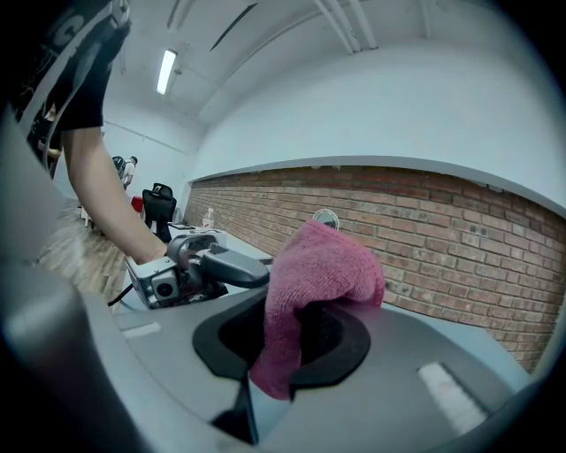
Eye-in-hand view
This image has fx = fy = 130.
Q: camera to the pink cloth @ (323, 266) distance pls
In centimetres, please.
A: 8.1 centimetres
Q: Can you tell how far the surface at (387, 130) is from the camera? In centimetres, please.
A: 49.3 centimetres
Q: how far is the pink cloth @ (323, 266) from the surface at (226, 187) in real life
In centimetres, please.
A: 183.0 centimetres
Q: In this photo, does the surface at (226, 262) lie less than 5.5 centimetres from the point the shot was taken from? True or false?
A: false
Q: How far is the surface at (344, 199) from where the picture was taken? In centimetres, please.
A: 71.6 centimetres
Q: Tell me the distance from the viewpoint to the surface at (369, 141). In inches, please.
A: 21.6 inches
